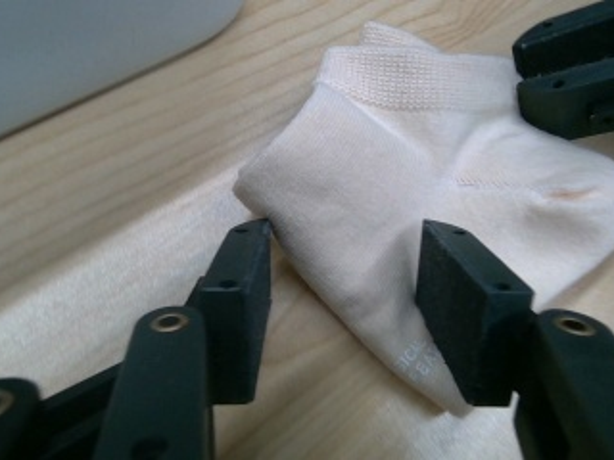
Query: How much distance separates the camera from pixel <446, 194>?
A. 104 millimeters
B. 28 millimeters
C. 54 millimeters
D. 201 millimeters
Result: A. 104 millimeters
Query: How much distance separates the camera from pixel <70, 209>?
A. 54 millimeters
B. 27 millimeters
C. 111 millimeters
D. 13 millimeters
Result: C. 111 millimeters
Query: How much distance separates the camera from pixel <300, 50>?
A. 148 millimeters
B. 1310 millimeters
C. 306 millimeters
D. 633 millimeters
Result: A. 148 millimeters
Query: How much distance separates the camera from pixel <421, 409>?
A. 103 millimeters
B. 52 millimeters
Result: A. 103 millimeters
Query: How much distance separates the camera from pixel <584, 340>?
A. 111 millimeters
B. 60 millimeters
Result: B. 60 millimeters
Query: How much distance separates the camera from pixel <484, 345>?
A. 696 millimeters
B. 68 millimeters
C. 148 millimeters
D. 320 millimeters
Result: B. 68 millimeters
